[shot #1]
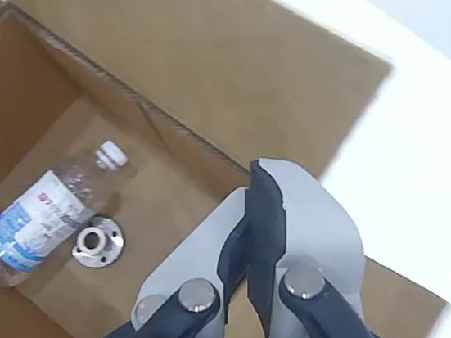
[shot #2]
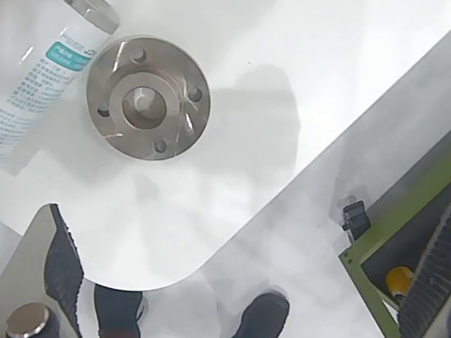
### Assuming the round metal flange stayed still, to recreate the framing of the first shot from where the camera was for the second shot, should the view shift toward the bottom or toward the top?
toward the top

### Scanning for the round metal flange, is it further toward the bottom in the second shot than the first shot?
no

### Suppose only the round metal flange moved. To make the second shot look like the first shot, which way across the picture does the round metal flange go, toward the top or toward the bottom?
toward the bottom

